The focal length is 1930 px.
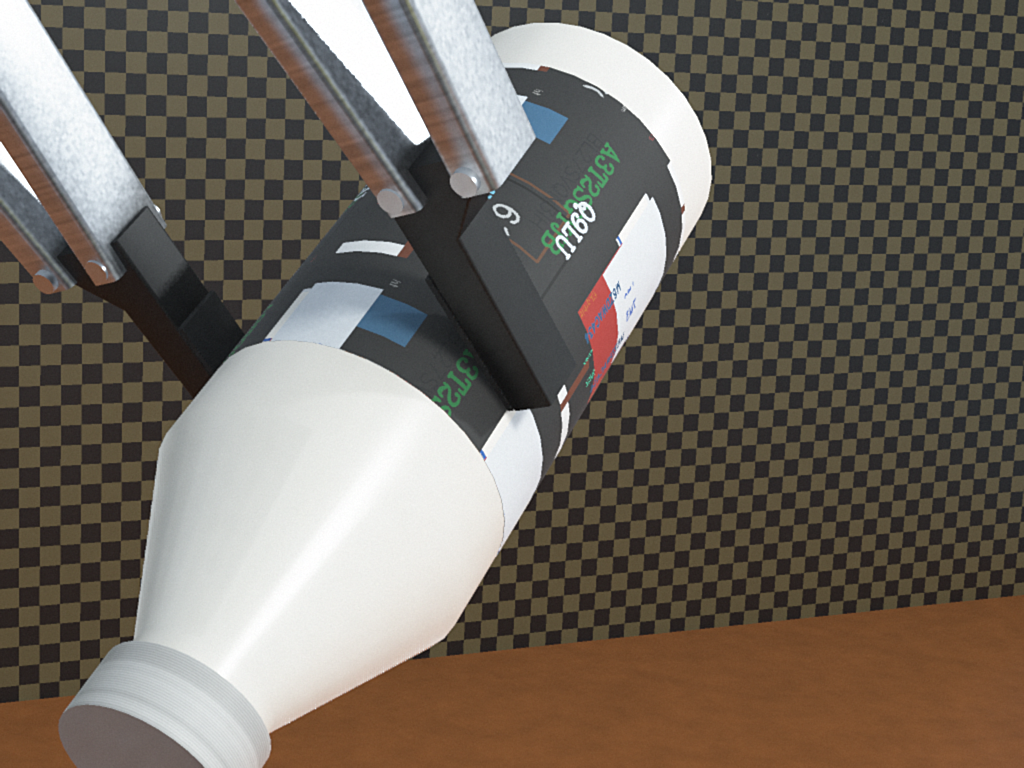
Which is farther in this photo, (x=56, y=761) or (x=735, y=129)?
(x=735, y=129)

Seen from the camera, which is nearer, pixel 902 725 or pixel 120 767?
pixel 120 767

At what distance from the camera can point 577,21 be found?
3.295 m

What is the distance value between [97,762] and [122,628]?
9.601ft

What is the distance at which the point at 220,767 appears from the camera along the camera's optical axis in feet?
0.940

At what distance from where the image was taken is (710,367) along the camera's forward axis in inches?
139.41

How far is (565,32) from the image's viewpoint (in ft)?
1.250

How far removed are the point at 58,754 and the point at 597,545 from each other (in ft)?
3.521

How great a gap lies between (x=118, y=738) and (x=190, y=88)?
2823mm

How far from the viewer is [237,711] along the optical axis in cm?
29.1

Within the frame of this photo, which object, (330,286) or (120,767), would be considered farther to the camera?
(330,286)

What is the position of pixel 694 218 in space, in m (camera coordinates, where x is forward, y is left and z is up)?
(0.391, -0.037, 0.034)

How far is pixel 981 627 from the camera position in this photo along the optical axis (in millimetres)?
3737

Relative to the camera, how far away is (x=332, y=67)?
0.290m

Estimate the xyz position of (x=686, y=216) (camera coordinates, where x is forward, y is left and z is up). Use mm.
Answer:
(384, -35, 33)

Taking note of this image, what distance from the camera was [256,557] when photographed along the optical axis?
0.299 metres

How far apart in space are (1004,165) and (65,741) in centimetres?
362.7
